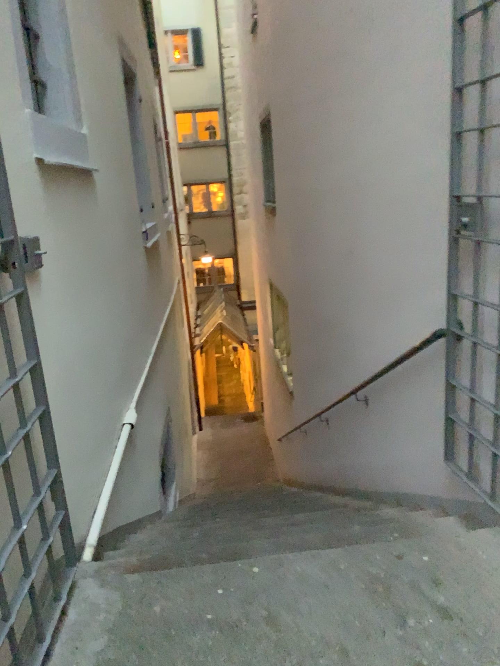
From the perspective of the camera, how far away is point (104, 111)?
3.66 meters

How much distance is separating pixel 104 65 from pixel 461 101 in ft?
8.84

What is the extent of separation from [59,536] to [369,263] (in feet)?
7.88

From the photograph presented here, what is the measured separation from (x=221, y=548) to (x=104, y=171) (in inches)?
95.9

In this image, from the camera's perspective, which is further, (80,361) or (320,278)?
(320,278)

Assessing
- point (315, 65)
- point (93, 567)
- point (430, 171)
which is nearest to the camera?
point (93, 567)

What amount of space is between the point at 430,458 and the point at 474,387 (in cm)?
72

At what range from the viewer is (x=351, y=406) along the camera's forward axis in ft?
14.0

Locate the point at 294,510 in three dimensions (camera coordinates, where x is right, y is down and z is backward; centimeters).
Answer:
(27, 109, -323)

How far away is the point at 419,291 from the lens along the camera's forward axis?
2674mm

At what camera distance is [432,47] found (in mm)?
2225

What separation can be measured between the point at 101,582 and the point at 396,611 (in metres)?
0.95

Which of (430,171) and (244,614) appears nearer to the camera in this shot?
(244,614)

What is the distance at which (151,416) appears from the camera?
4.39 meters

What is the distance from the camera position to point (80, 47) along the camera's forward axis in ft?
10.6

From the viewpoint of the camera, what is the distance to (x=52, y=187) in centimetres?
227

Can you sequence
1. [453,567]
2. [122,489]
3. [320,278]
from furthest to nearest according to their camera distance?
[320,278], [122,489], [453,567]

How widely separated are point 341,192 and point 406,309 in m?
1.34

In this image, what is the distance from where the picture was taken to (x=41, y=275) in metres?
2.05

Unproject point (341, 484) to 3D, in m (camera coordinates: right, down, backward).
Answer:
(0.80, 1.37, -4.74)

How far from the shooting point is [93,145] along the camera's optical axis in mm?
3303

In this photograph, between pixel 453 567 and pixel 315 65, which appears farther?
pixel 315 65

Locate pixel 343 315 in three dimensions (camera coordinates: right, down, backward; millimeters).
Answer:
(729, -84, -4195)
